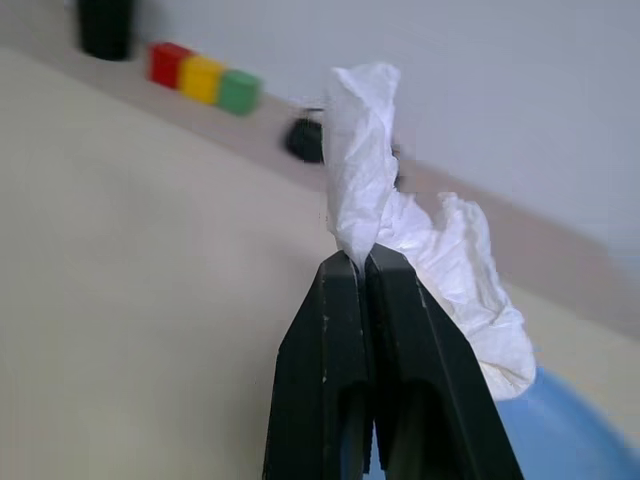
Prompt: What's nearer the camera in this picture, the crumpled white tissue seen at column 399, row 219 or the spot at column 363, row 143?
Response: The spot at column 363, row 143.

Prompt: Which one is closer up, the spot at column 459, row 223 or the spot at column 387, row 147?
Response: The spot at column 387, row 147.

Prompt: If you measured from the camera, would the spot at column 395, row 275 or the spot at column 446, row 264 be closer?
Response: The spot at column 395, row 275.

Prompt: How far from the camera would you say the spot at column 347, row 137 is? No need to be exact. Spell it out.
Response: Ten centimetres.

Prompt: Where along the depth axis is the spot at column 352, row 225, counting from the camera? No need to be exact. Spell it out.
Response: Nine centimetres.

